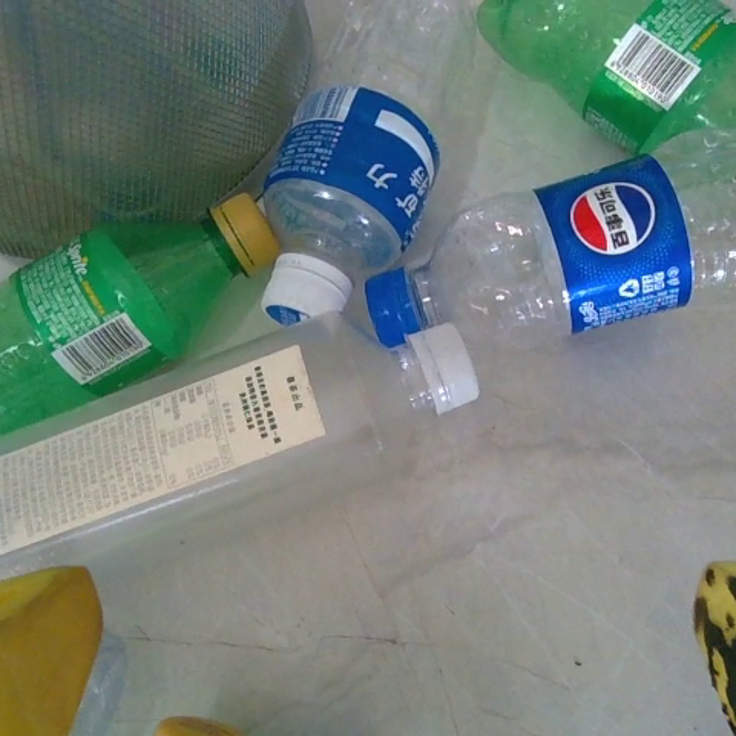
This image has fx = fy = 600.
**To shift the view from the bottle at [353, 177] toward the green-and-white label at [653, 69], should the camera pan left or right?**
right

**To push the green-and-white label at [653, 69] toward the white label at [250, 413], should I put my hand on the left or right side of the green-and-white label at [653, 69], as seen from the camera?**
right

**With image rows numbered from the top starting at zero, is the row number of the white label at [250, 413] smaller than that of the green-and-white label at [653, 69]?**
no

